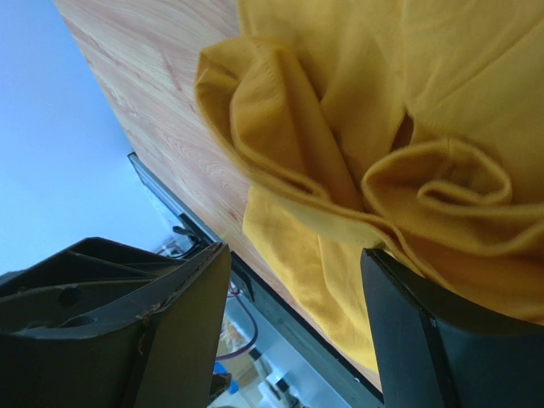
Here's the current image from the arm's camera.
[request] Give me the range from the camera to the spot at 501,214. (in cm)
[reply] approx. 10.0 cm
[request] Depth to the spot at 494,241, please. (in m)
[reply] approx. 0.105 m
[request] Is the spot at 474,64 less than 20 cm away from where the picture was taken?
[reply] yes
